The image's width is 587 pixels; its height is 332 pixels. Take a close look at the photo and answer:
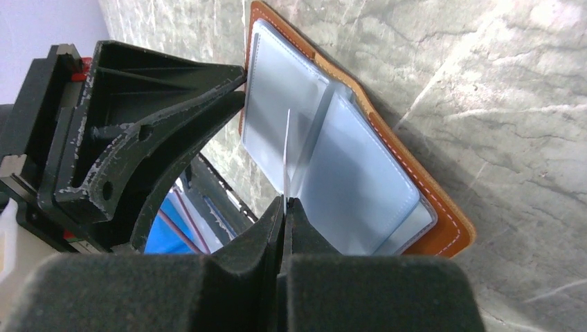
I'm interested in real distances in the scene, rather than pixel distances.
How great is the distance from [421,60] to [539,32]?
3.4cm

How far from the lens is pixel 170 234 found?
1.870 feet

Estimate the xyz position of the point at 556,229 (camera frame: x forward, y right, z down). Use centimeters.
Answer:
(9.0, 7.9, 2.0)

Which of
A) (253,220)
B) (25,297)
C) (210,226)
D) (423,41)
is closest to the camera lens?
(25,297)

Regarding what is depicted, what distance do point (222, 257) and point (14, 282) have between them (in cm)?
9.0

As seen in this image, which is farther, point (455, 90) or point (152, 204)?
point (152, 204)

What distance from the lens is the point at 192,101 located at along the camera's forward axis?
6.38 inches

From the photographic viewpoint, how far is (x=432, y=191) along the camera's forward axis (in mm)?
108

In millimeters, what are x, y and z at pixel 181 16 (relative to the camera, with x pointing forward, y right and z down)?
(262, -103, -130)

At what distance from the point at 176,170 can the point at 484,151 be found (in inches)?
6.17

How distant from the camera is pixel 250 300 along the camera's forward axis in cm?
5.0

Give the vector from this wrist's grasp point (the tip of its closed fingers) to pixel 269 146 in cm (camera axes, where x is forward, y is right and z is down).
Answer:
(4.2, -1.3, -3.0)

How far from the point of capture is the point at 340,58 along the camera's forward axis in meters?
0.135

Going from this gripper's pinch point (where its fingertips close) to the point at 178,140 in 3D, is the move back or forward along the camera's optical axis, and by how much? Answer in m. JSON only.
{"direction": "forward", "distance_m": 0.028}

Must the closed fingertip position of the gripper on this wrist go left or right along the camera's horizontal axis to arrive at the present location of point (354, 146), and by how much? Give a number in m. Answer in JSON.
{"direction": "right", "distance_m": 0.030}

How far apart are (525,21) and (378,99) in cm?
5.5

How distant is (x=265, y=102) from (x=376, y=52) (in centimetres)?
7.7

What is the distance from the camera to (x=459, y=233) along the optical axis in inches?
4.25

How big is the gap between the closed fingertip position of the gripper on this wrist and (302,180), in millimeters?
24

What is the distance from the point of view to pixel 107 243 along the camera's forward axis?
14.5 cm

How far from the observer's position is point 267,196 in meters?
0.250

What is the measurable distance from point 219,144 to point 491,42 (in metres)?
0.252

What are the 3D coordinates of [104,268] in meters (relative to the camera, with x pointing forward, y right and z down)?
(0.032, -0.021, 0.011)

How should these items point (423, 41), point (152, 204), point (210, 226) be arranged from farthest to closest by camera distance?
1. point (210, 226)
2. point (152, 204)
3. point (423, 41)

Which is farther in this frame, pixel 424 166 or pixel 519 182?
pixel 424 166

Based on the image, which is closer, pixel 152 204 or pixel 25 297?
pixel 25 297

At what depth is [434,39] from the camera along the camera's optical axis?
10.0cm
